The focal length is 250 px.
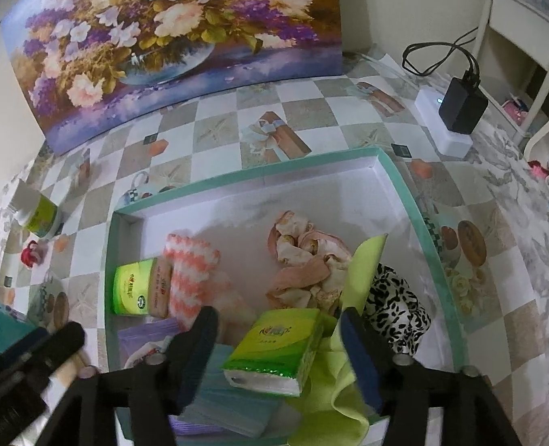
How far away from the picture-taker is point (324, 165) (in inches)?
9.69

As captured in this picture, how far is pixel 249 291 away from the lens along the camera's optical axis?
207 mm

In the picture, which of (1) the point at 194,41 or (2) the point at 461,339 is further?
(1) the point at 194,41

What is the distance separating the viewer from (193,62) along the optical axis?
321 millimetres

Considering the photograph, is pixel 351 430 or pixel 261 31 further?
pixel 261 31

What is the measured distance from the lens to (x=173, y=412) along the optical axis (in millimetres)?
56

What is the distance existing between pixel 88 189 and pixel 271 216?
0.295 metres

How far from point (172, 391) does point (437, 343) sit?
20.9 centimetres

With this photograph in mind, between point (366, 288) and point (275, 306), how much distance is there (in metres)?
0.082

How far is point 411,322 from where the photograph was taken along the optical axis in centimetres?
15.1

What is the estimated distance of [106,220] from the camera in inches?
10.59

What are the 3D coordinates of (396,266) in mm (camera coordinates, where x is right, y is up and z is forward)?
(110, -38, 202)

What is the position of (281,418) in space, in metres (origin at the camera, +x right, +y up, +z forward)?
(0.006, -0.154, 0.153)

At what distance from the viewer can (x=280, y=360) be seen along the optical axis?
0.119m

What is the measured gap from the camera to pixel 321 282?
18.0cm

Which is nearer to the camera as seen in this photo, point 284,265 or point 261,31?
point 284,265

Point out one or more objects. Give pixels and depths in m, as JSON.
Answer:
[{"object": "tissue pack", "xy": [276, 348], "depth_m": 0.130}, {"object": "tray", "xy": [405, 202], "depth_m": 0.212}]

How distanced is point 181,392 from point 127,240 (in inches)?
9.08
